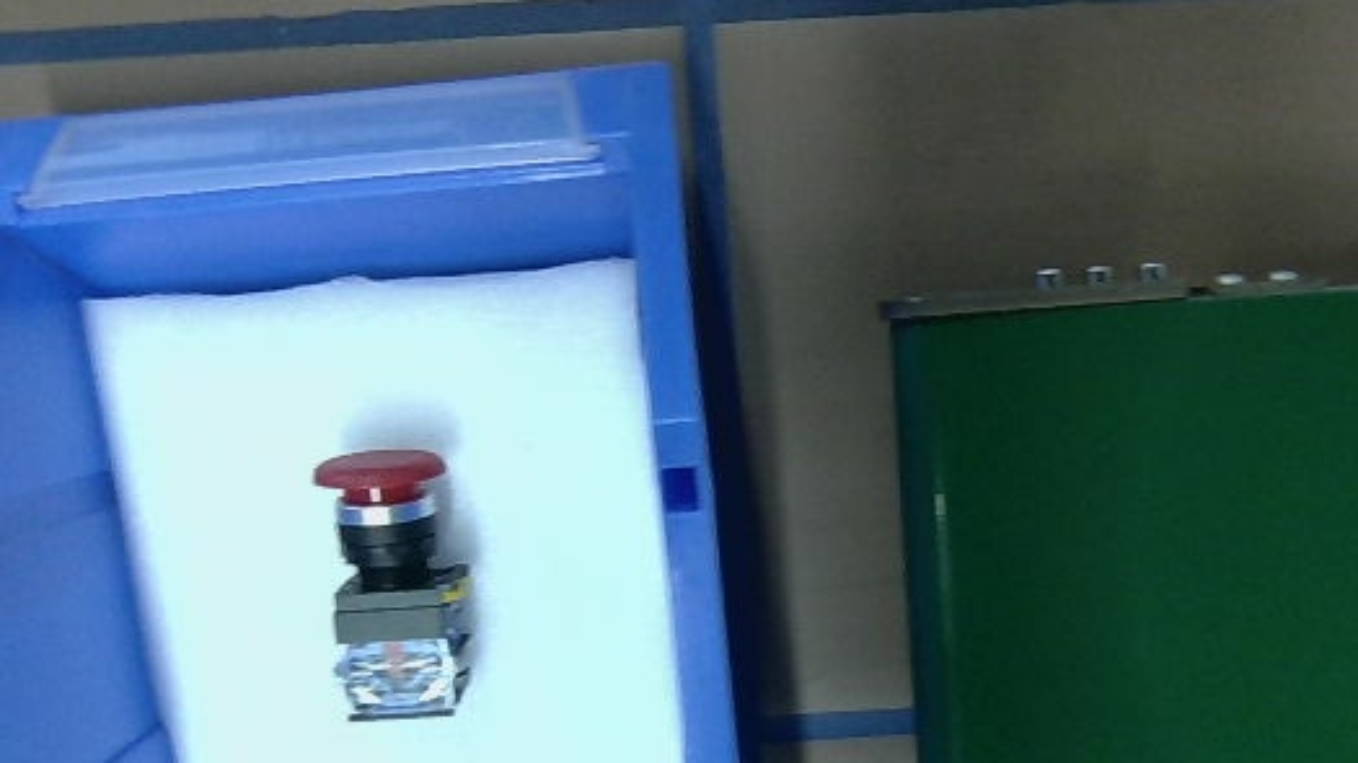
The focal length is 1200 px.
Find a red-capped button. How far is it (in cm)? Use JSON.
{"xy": [378, 477], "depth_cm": 34.1}
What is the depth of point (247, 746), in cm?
39.1
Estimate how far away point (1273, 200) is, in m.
0.392
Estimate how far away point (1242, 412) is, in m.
0.335
